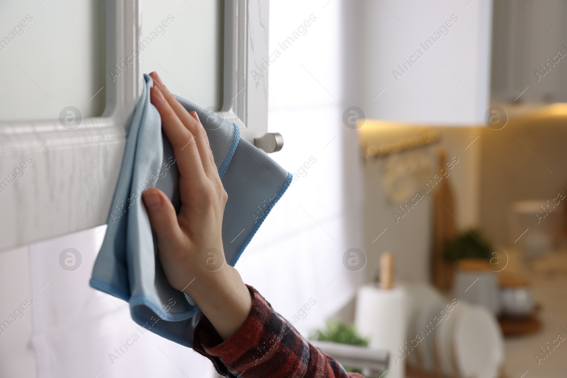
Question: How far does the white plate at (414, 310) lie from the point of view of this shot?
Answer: around 1831 mm

